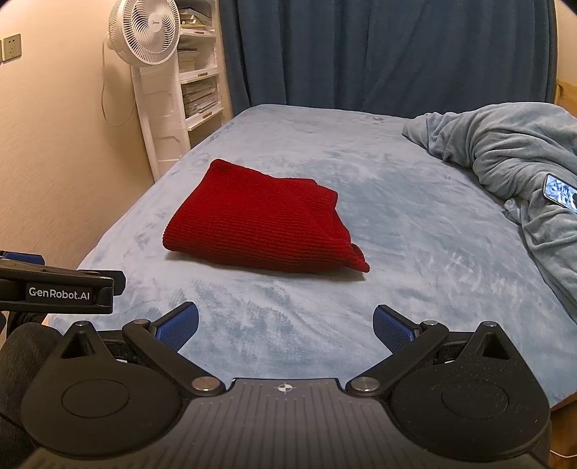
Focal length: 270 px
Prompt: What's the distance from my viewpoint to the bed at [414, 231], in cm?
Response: 51.8 cm

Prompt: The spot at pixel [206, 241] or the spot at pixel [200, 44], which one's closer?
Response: The spot at pixel [206, 241]

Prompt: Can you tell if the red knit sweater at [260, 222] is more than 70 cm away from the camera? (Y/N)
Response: N

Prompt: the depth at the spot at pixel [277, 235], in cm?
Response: 40.1 cm

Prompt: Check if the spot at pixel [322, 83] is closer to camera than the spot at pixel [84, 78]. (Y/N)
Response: N

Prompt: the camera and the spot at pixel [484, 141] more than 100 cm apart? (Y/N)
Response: N

